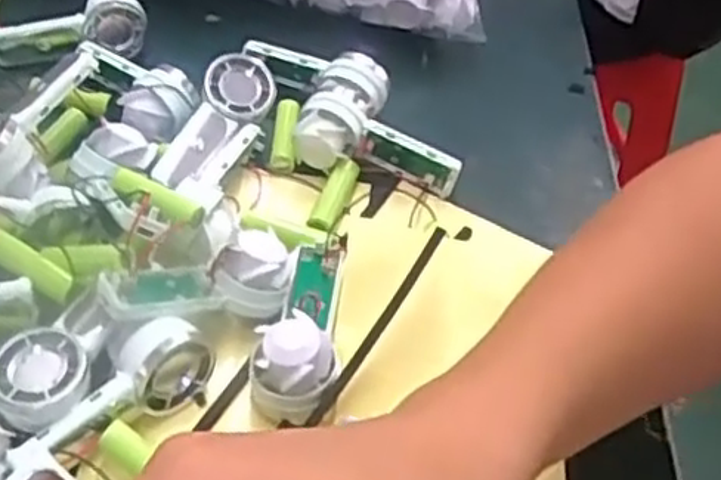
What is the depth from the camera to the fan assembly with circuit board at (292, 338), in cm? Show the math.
Opposite edges: (301, 246), (289, 426)
Actual size parallel to the image plane ≈ 8.3 cm
Size in pixels = √((301 − 289)² + (426 − 246)²) = 180 px
Focal length ≈ 910 px
Distance = focal length × actual size ÷ size in pixels = 910 × 8.3 ÷ 180 = 42.0 cm
